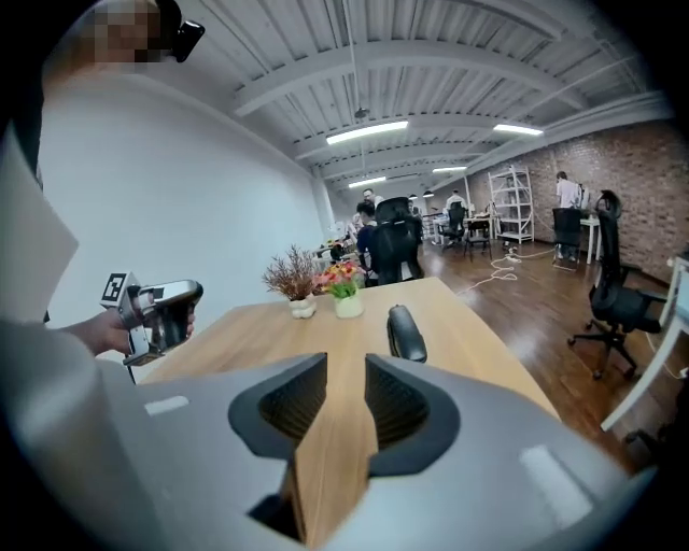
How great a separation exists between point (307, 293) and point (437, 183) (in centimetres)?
571.4

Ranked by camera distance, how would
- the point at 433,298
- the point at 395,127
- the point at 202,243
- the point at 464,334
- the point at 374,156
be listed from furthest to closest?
the point at 374,156
the point at 395,127
the point at 202,243
the point at 433,298
the point at 464,334

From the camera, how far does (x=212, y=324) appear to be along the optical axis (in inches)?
28.49

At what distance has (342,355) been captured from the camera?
15.33 inches

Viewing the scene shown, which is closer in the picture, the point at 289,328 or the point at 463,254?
the point at 289,328

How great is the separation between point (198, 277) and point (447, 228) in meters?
4.616

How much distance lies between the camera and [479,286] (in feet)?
5.990

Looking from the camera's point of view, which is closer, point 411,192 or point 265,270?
point 265,270

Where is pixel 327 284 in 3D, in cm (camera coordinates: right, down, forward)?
(-6.8, 3.7, 52.9)

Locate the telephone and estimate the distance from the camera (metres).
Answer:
[405,331], 0.342 metres

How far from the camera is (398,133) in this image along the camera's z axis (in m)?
2.877

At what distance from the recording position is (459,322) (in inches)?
15.46

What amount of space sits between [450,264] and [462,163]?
4.088 meters

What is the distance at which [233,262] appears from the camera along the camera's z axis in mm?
1390

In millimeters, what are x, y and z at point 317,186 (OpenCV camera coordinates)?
(-837, -2319, 3954)

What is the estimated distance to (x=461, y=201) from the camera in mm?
3062

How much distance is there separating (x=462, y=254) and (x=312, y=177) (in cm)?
411.6

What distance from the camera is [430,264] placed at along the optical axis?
3140 millimetres
